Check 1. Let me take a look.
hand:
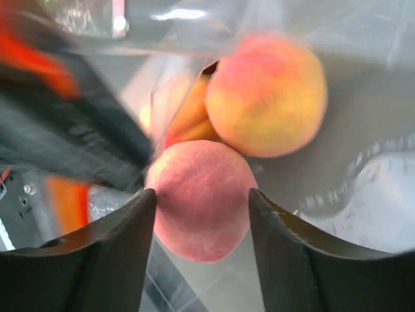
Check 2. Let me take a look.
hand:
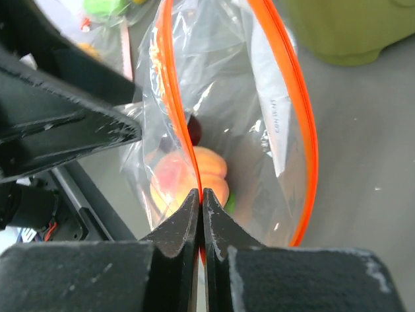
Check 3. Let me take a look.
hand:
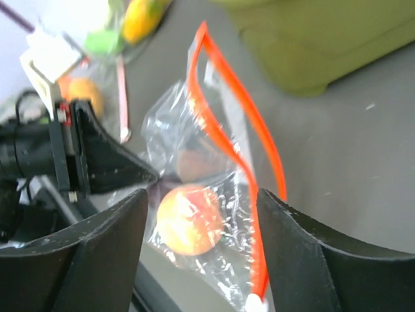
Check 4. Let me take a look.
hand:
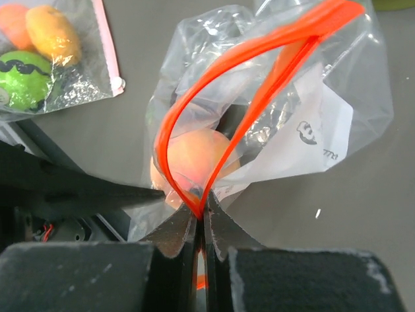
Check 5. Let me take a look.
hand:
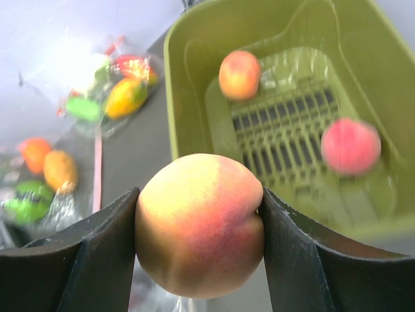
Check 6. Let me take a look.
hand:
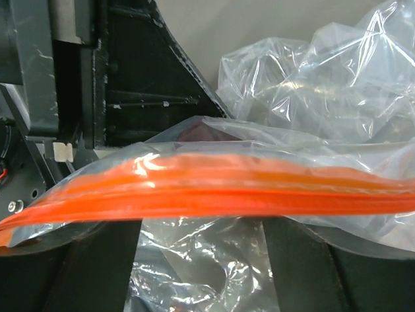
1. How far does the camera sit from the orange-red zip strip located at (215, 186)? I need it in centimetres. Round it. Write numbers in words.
Nine centimetres.
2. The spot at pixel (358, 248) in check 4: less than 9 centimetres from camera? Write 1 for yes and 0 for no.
0
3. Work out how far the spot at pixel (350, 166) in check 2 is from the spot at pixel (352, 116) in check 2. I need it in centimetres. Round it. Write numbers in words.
Five centimetres.
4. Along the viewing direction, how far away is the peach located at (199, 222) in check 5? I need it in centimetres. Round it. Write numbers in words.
Eleven centimetres.
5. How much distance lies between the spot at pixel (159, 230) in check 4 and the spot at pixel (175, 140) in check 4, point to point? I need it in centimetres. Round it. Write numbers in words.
Twelve centimetres.
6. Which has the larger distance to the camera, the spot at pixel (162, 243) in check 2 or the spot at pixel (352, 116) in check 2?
The spot at pixel (352, 116) in check 2.
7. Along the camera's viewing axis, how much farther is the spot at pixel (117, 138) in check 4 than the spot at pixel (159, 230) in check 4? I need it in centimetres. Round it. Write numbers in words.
Twenty-four centimetres.
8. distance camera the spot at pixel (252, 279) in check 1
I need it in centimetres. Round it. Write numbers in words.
Twenty-two centimetres.
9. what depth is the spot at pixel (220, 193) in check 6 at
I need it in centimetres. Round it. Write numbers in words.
Nine centimetres.
